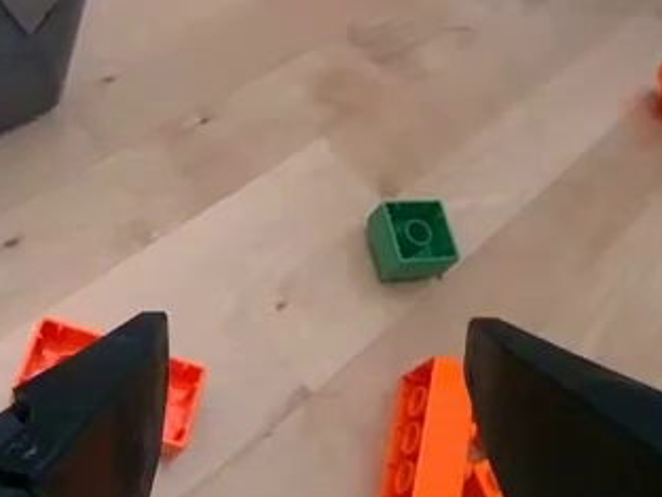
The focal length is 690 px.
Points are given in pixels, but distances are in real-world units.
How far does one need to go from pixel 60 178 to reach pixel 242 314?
0.102 m

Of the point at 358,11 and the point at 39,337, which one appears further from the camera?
the point at 358,11

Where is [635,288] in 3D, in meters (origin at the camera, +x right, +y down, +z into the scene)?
(0.163, 0.022, 0.392)

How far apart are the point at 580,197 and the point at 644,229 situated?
0.042 m

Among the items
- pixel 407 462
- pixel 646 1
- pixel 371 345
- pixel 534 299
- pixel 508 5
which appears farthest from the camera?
pixel 646 1

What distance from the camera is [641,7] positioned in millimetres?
524

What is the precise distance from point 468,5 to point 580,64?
84mm

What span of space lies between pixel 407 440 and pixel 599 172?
0.736 ft

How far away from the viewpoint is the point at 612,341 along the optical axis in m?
0.369

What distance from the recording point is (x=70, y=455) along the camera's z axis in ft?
0.207

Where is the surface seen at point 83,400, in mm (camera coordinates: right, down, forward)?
(-27, 17, 72)

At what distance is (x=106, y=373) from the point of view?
0.261ft

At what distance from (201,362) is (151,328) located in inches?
7.55

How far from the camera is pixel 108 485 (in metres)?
0.074

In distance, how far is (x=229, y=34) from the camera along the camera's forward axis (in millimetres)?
369

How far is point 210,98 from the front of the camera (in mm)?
345

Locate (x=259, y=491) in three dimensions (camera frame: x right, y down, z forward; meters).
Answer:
(-0.029, 0.096, 0.269)

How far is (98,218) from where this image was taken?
0.294 meters

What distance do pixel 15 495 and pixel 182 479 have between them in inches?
8.65

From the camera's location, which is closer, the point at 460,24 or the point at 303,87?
the point at 303,87

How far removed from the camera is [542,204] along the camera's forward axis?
0.395 metres

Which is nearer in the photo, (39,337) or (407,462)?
(39,337)

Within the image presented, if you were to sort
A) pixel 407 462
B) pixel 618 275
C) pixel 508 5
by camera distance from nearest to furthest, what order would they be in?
pixel 407 462
pixel 618 275
pixel 508 5
